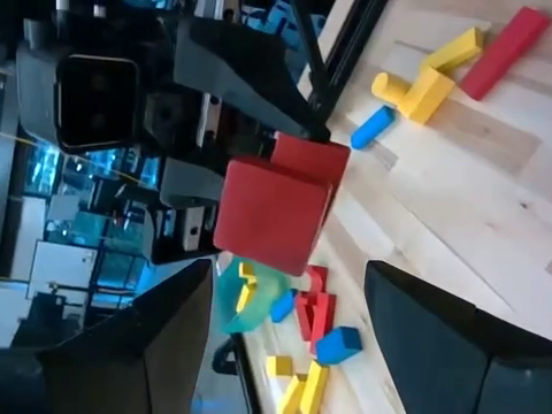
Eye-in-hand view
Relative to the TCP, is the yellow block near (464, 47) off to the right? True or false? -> true
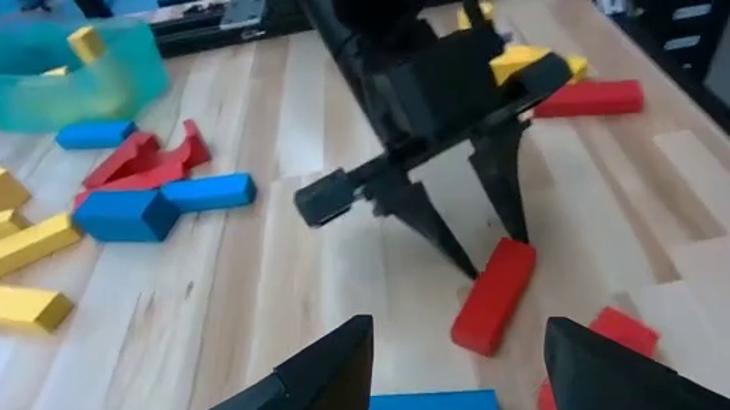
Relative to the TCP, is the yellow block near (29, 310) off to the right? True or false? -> false
